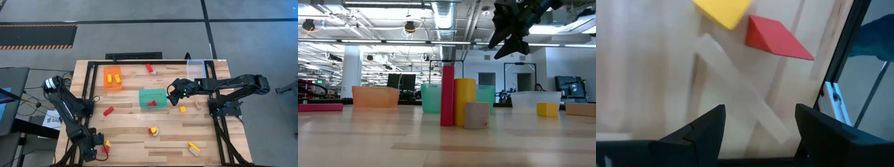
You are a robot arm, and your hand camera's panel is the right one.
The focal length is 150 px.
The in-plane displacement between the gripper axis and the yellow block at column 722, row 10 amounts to 2.5 cm left and 6.7 cm up.
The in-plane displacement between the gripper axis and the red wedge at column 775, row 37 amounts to 0.9 cm right and 5.1 cm up.
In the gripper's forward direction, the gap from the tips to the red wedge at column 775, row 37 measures 1.0 cm.
